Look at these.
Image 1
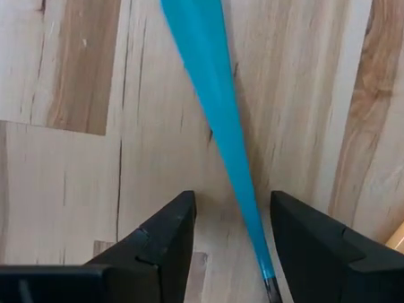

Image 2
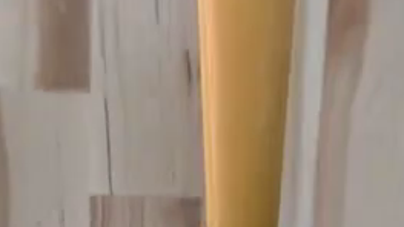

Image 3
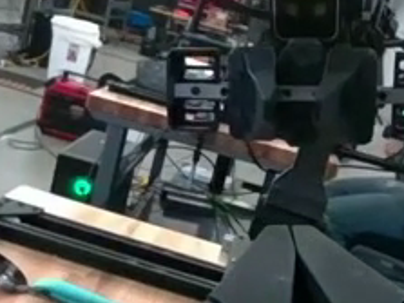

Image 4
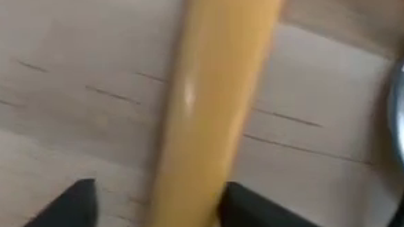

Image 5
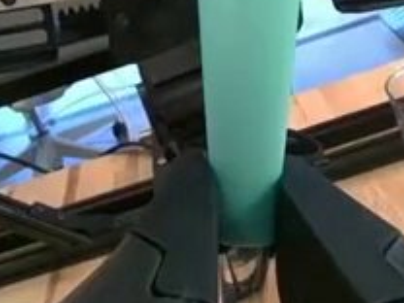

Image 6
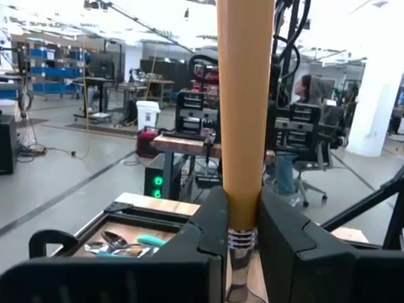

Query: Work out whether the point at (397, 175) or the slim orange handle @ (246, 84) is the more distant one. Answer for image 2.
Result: The point at (397, 175)
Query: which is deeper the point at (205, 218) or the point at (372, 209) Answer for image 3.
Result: The point at (205, 218)
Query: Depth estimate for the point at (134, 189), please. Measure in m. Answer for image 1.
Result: Approx. 0.105 m
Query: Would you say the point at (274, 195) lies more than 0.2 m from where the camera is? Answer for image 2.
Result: No
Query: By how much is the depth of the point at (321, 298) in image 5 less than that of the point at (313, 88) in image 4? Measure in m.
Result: 0.037 m
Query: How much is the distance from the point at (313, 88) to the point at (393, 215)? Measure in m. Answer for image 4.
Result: Approx. 0.038 m
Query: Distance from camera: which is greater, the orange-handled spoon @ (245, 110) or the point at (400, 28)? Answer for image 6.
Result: The point at (400, 28)
